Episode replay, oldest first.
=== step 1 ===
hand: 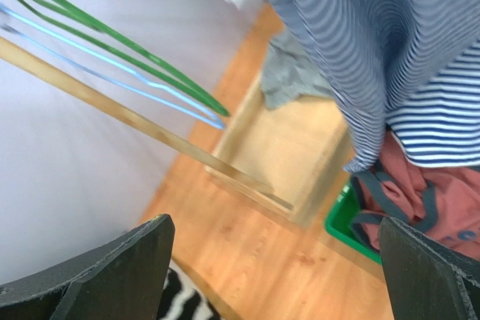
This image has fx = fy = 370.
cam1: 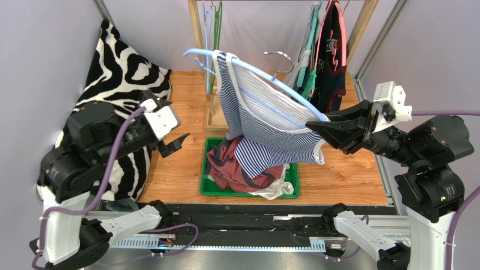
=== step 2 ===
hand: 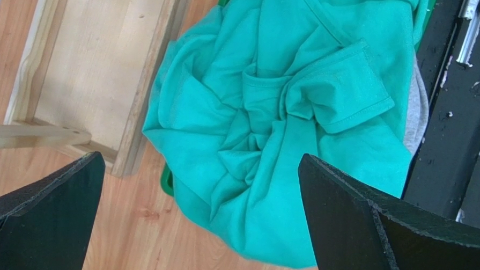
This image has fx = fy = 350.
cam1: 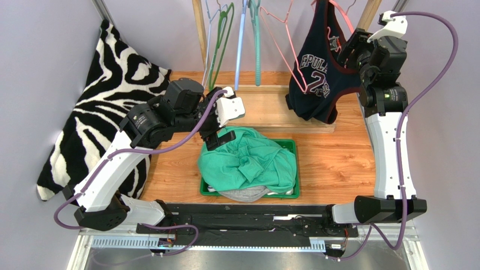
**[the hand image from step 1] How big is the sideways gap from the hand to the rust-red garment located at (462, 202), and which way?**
right: 8.1 in

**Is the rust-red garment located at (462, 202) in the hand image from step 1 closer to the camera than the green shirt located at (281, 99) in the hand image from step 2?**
no

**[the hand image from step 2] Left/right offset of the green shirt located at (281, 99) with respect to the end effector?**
right: 3.0 in

